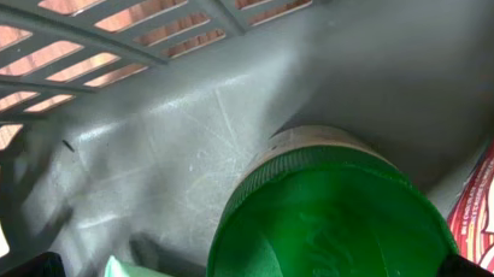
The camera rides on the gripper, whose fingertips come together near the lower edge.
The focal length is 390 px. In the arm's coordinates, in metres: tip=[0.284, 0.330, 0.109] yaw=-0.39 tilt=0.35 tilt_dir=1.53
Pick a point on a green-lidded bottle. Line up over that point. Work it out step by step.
Green-lidded bottle: pixel (334, 243)
Spot straight below the gripper: (246, 263)
Gap right in the image ≈ 0.022 m
Gap up in the image ≈ 0.006 m
Image right, in the arm's axes = (cos(yaw), sin(yaw)) = (cos(-0.39), sin(-0.39)) = (0.925, -0.380)
Image up, in the arm's axes = (-sin(yaw), cos(yaw)) = (0.380, 0.925)
Move = gap right × image right + gap up × image up = 0.022 × (0.925, -0.380) + 0.006 × (0.380, 0.925) = (0.023, -0.003) m
Goal = tip + move = (0.284, 0.330) + (0.023, -0.003) = (0.307, 0.327) m
Length of the move = √(0.023² + (-0.003)²) = 0.023 m
Already lined up (within 0.02 m)? 0.023 ≥ 0.02, so no
